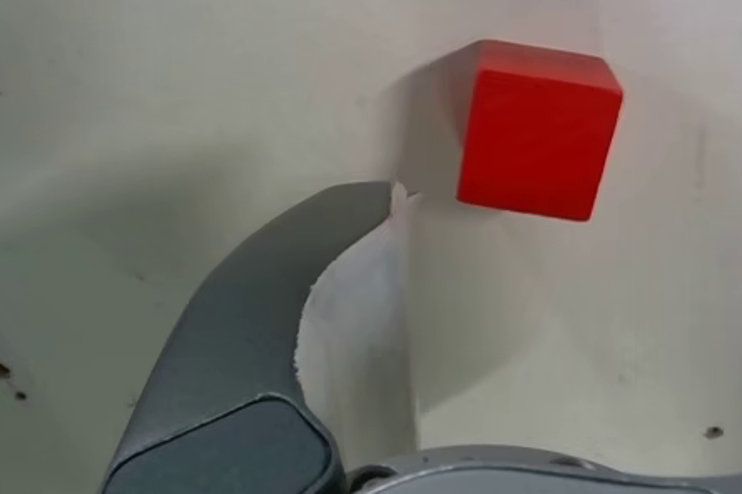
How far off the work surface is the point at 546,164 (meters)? 0.04m
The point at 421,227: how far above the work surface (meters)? 0.00m
